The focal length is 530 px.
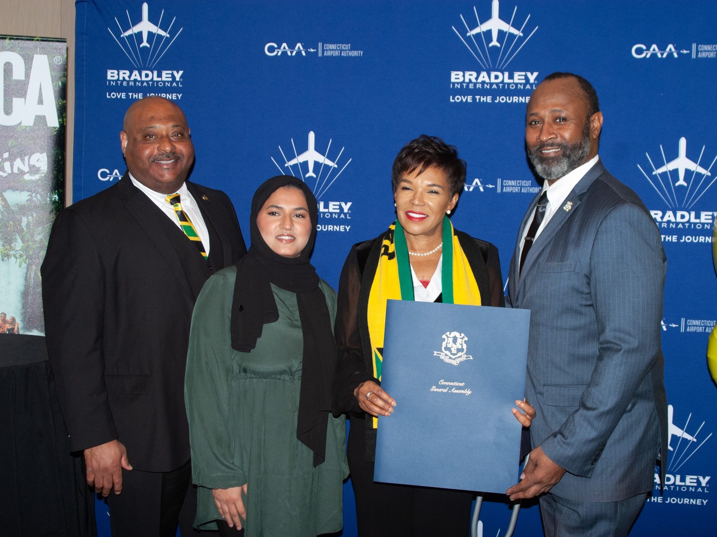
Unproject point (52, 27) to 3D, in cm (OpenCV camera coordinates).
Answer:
(-206, -163, 358)

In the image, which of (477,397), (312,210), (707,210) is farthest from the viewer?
(707,210)

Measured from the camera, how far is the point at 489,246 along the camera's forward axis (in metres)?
2.33

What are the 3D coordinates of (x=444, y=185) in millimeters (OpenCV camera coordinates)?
(370, -356, 2239)

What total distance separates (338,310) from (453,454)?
2.51ft

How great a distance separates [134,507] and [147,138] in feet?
5.47

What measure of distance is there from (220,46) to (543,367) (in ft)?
8.84

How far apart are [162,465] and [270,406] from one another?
62 centimetres

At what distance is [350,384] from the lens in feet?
7.01

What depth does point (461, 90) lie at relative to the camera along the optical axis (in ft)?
10.5

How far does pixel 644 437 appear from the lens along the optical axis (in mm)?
1978

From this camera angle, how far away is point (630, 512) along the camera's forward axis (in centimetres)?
202

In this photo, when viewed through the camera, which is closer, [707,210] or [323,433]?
[323,433]

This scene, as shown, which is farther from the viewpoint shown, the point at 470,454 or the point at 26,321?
the point at 26,321

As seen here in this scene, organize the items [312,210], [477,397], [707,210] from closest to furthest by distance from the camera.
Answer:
[477,397] < [312,210] < [707,210]

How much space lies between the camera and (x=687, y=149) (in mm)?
3092

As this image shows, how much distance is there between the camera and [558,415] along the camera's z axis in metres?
2.00

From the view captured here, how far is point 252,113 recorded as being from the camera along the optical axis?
10.9 ft

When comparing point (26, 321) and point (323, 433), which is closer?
point (323, 433)

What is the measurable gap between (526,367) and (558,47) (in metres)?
2.15

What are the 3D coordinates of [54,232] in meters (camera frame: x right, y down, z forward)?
(-1.31, -0.16, 2.28)

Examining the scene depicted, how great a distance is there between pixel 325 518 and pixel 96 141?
2.70 metres

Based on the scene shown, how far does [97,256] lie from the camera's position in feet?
7.35
